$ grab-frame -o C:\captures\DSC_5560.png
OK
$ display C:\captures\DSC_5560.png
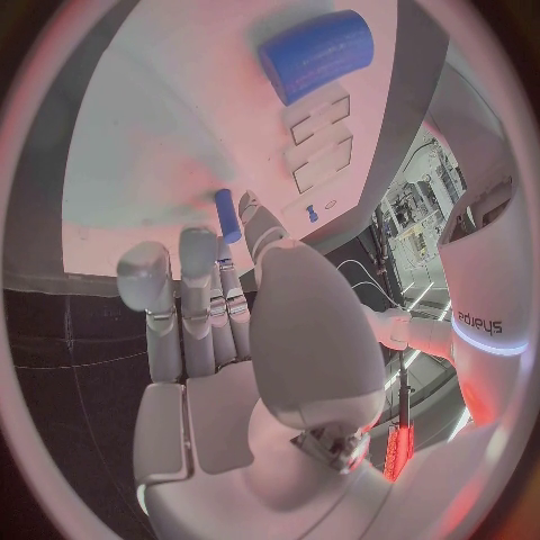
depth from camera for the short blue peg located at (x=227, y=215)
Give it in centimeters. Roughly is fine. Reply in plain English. In this image, the depth of the short blue peg located at (x=227, y=215) is roughly 13 cm.
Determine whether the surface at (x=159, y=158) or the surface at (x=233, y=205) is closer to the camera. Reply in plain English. Checking the surface at (x=159, y=158) against the surface at (x=233, y=205), the one with less depth is the surface at (x=159, y=158).
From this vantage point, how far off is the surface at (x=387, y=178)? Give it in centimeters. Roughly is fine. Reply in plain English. Measured from the camera, the surface at (x=387, y=178) is 25 cm away.
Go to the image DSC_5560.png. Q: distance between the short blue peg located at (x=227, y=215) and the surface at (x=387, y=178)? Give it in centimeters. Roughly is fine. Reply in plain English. Measured point to point, the short blue peg located at (x=227, y=215) and the surface at (x=387, y=178) are 36 cm apart.
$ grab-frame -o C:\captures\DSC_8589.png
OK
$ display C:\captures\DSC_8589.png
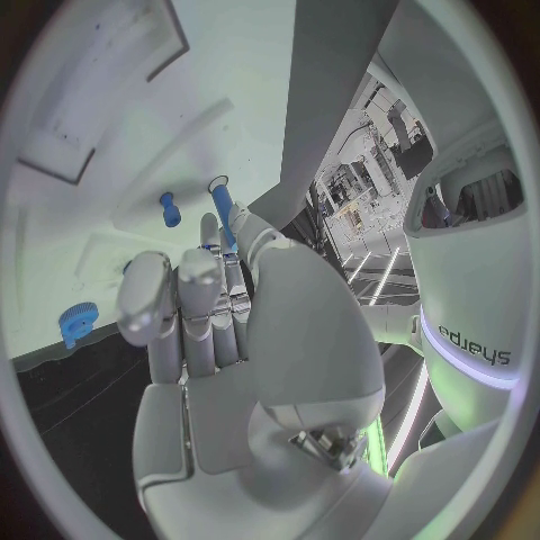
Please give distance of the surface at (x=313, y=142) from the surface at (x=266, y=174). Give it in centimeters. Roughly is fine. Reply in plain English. The Euclidean distance from the surface at (x=313, y=142) to the surface at (x=266, y=174) measures 8 cm.
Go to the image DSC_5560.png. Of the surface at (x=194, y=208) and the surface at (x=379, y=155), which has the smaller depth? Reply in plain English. In the comparison between the surface at (x=194, y=208) and the surface at (x=379, y=155), the closer to the camera is the surface at (x=194, y=208).
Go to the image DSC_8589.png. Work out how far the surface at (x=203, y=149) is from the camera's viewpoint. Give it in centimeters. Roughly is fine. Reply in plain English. The distance from the camera to the surface at (x=203, y=149) comes out to 9 cm.
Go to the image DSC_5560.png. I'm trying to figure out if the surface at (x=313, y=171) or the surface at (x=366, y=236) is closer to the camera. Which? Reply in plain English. Of the surface at (x=313, y=171) and the surface at (x=366, y=236), the one in front from the camera's view is the surface at (x=313, y=171).
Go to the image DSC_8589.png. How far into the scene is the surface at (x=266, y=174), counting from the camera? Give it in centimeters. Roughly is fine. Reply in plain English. The z-distance from the camera to the surface at (x=266, y=174) is 19 cm.
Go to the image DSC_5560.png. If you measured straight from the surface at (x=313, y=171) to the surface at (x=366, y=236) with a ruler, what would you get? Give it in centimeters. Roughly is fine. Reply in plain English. The surface at (x=313, y=171) and the surface at (x=366, y=236) sit about 71 cm from each other.
